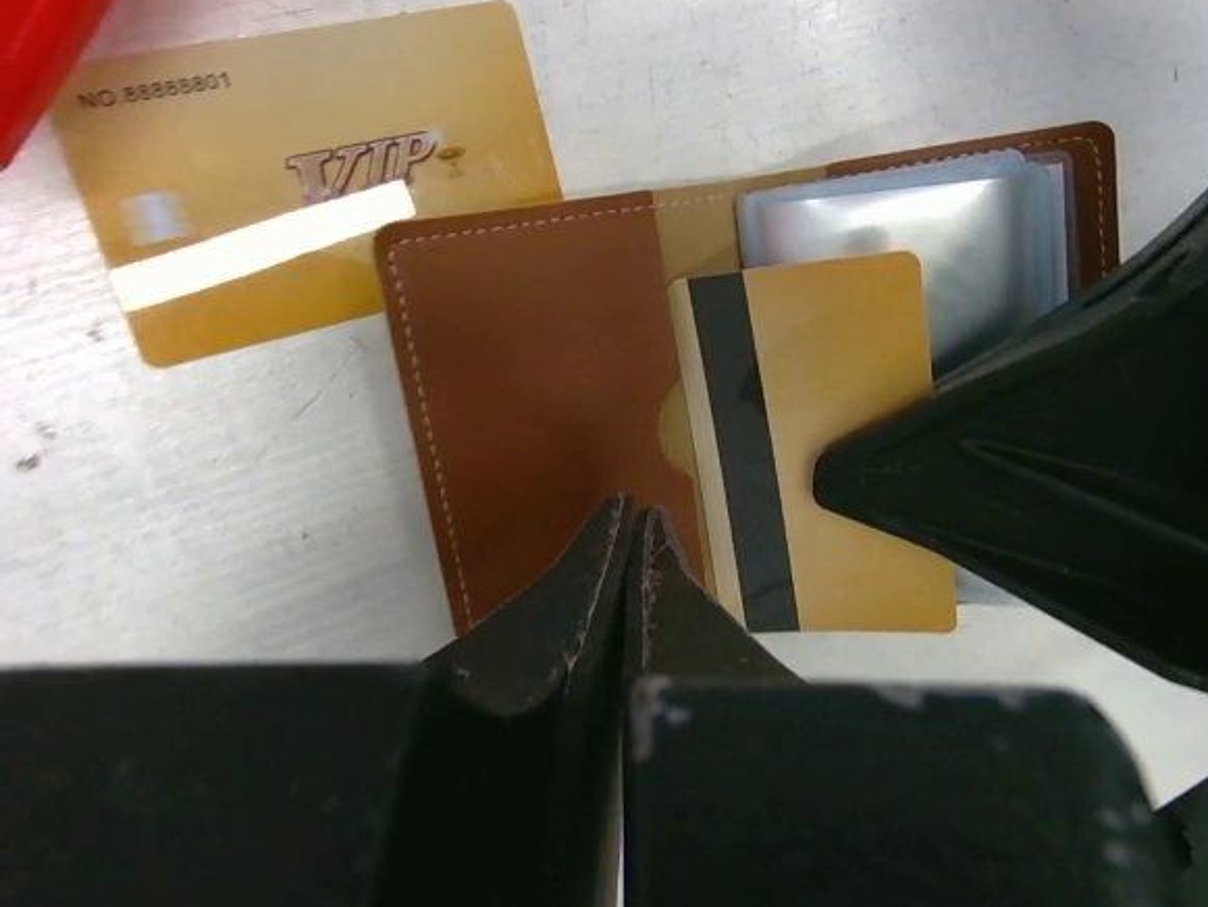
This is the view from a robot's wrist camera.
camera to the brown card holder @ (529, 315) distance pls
Maybe 17.2 cm.
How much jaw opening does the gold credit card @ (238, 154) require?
Around 5.3 cm across.
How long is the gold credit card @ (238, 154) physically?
It's 8.5 cm long.
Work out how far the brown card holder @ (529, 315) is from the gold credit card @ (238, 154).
It's about 6.1 cm.
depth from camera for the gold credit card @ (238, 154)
Around 15.0 cm.
